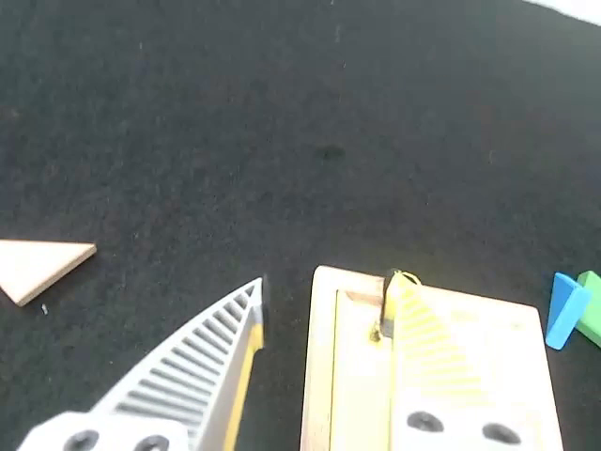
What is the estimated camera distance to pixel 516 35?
12.83 inches

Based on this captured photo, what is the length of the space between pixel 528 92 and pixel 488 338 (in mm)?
186

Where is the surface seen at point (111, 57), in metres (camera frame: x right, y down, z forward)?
(-0.096, -0.087, 0.230)

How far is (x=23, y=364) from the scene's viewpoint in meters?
0.16

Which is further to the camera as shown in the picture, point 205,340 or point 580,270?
point 580,270

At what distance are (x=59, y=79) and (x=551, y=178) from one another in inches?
11.40

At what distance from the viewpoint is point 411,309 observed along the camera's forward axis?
0.369ft

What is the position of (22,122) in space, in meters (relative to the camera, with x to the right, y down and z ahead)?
(-0.127, -0.046, 0.203)

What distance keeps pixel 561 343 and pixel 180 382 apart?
0.21m

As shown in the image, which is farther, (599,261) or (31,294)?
(599,261)

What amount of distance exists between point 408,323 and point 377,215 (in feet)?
0.42

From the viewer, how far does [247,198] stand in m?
0.22

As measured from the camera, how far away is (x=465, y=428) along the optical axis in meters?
0.07

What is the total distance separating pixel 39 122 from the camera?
0.20m

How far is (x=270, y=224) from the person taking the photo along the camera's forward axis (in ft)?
0.70

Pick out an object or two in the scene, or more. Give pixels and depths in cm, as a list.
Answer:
- square wooden tray [324, 377]: 18.3 cm
- pale triangle [42, 264]: 17.2 cm

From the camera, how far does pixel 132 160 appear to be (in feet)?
0.69

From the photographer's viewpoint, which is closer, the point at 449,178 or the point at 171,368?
the point at 171,368
